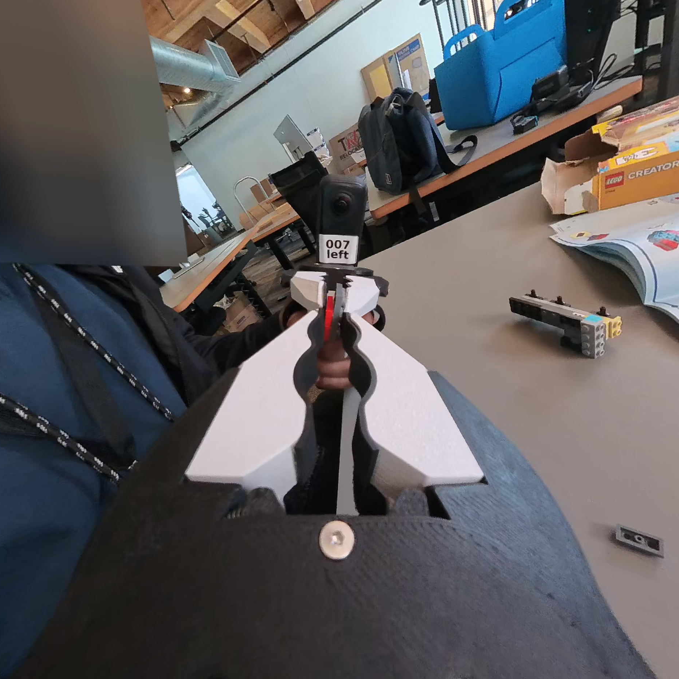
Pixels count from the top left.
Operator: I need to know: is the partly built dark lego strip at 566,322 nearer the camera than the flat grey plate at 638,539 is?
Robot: no
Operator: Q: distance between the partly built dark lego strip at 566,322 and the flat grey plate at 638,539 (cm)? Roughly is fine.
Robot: About 14 centimeters.
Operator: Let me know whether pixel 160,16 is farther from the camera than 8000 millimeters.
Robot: no
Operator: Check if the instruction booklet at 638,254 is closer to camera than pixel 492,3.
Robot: yes
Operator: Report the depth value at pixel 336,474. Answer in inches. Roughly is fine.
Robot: It's roughly 10 inches from the lens.
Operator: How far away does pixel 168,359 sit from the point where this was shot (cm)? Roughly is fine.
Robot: I'd estimate 26 centimeters.
